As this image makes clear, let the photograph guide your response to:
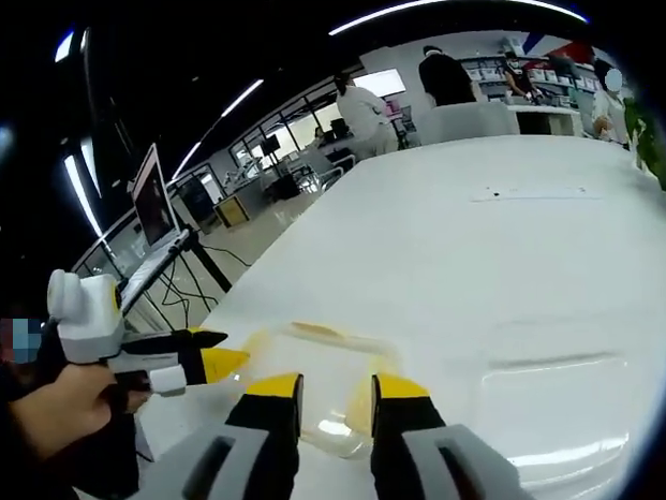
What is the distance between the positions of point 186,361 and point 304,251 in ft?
1.053

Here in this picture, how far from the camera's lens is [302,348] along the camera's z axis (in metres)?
0.230

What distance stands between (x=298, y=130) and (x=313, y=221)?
462.0 cm

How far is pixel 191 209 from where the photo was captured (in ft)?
15.960

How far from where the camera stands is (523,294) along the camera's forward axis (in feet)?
0.519

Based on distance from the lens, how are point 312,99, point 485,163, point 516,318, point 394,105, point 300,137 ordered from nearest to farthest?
point 516,318 → point 485,163 → point 394,105 → point 312,99 → point 300,137

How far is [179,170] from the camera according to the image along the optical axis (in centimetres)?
454.5

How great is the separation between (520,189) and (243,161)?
5675mm

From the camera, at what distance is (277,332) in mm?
270

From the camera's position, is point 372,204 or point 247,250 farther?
point 247,250

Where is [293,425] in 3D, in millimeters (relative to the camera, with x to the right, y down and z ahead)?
(-15, 64, 64)

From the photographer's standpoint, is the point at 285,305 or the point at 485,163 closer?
the point at 285,305

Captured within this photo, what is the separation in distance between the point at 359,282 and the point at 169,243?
18.22 inches

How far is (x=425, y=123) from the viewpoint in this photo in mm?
789

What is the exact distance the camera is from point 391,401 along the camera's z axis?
75 millimetres

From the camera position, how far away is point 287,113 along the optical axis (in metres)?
4.269

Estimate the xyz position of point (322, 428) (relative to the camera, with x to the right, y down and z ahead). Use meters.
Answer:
(-0.009, 0.145, 0.142)

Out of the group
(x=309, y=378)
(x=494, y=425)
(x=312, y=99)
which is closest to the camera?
(x=494, y=425)

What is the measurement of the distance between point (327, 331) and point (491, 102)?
1008mm

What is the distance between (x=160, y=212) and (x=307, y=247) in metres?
0.381

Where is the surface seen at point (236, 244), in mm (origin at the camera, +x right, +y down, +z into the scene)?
(-1505, -107, 3310)

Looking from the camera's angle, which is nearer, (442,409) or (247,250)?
(442,409)

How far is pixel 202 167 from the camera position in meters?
4.817
